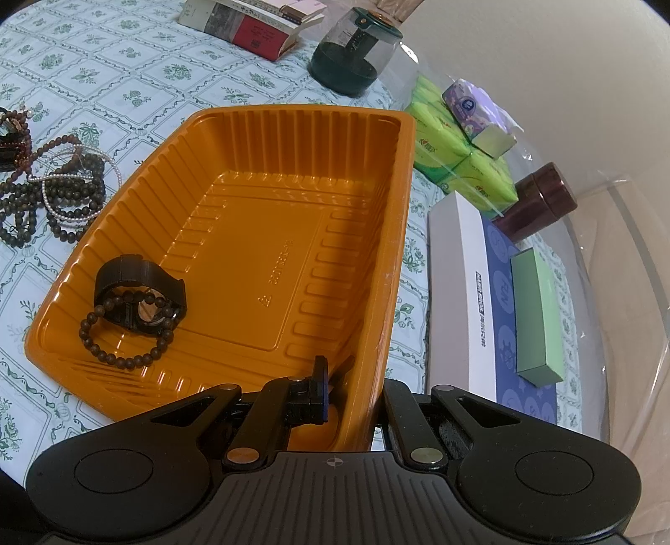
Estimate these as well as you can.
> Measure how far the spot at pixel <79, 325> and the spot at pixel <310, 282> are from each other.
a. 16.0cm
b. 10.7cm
a
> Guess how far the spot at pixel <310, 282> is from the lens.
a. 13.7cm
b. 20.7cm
b
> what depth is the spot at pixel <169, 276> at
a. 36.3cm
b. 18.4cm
b
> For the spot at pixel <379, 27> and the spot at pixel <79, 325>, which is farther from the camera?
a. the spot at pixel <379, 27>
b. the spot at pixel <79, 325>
a
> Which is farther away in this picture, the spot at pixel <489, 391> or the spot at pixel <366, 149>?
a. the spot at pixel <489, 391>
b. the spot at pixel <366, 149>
a
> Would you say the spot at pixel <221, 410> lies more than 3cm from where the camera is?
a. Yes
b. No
a
